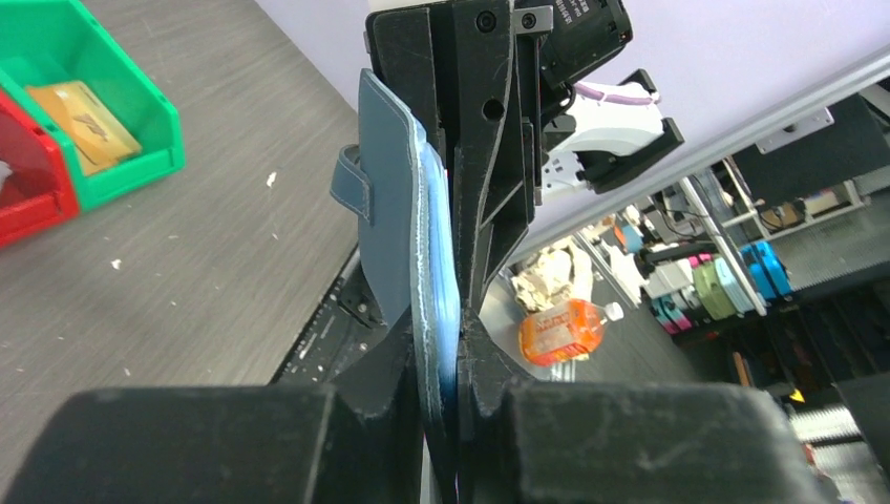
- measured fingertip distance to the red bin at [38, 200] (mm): 398
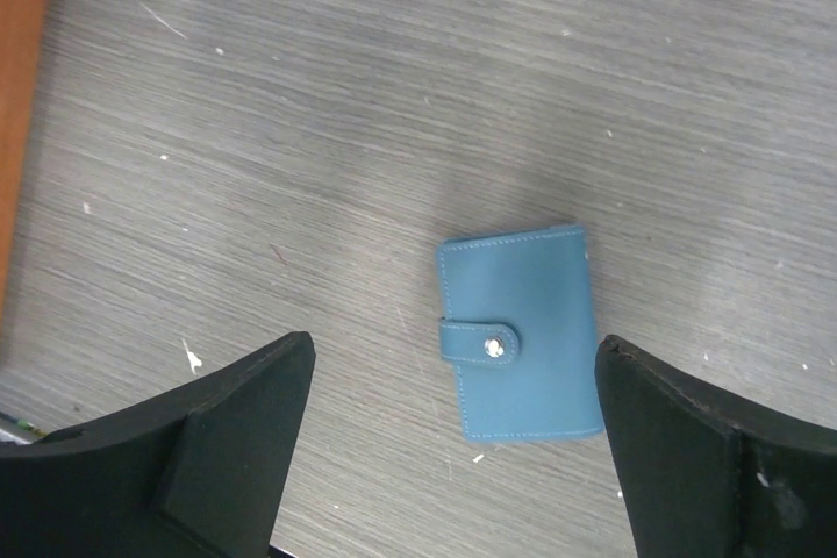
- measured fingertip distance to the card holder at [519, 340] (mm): 104
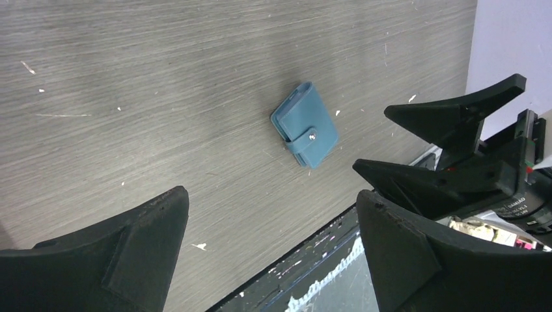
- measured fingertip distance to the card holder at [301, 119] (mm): 234
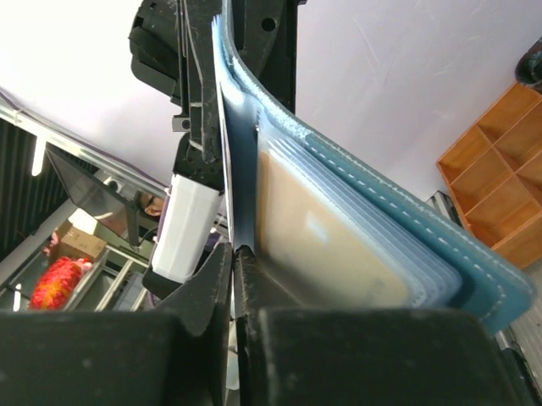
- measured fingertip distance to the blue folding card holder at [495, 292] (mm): 98
